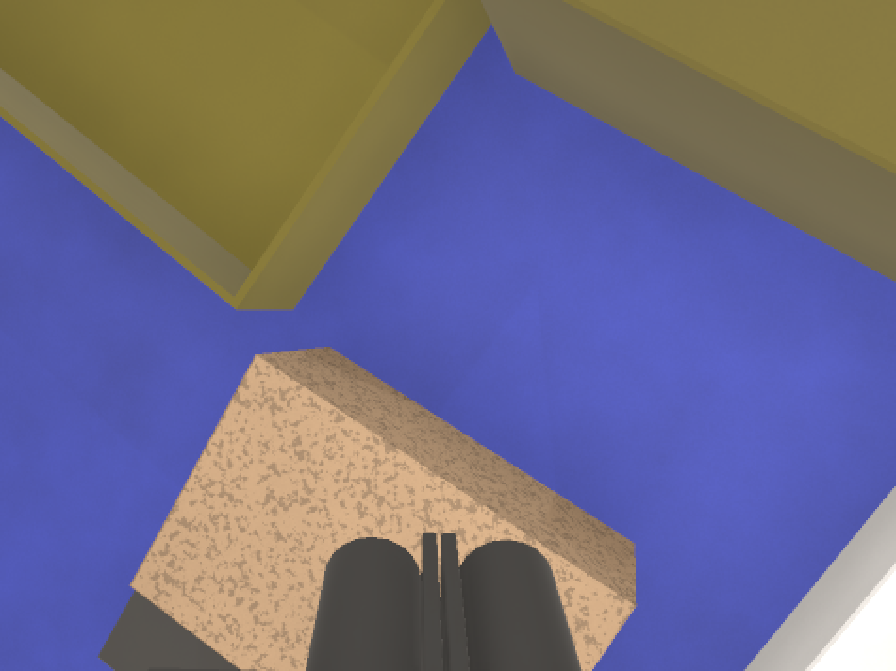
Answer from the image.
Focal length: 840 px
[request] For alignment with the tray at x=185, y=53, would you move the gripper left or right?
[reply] left
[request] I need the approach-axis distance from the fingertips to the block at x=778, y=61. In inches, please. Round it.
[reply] 3 inches
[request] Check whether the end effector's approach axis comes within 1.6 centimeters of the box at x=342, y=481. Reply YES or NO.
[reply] NO
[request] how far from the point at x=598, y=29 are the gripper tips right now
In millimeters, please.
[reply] 118 millimeters
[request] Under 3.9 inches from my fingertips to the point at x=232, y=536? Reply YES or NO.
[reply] NO
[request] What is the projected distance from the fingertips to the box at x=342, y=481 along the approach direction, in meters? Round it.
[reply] 0.10 meters
